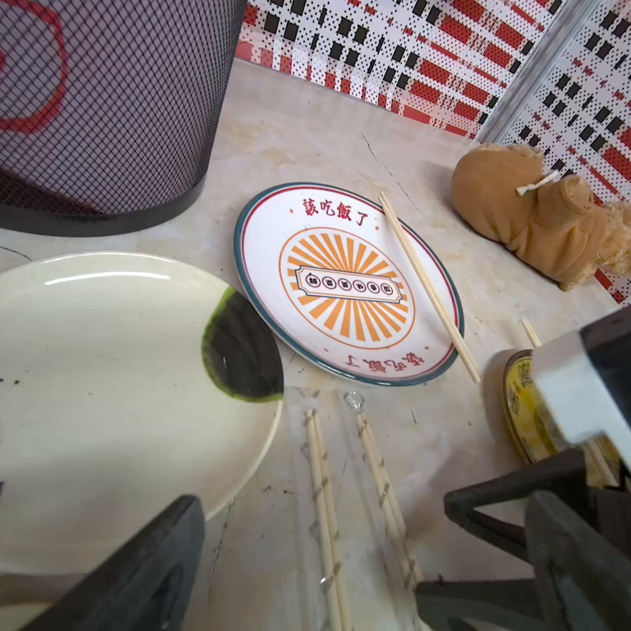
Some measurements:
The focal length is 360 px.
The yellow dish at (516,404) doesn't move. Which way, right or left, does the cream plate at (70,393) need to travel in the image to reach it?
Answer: right
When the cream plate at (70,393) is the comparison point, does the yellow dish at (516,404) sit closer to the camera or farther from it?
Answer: farther
